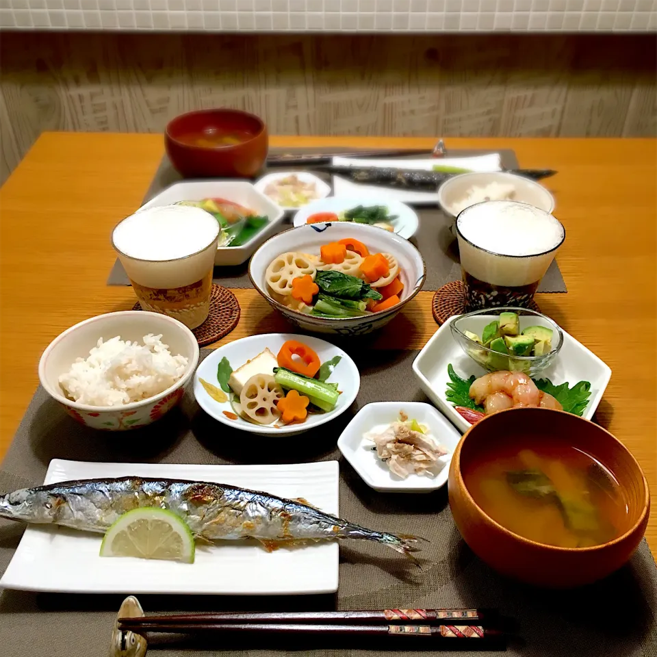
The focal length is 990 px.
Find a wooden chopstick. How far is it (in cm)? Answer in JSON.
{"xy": [319, 629], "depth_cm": 62.6}
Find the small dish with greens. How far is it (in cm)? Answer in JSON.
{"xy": [510, 381], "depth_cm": 75.3}
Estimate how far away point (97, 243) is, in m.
0.97
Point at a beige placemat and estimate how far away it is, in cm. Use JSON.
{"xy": [426, 237], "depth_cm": 98.6}
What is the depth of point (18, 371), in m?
0.81
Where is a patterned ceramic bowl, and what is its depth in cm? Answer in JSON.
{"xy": [313, 246], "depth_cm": 90.0}
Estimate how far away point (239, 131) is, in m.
1.12
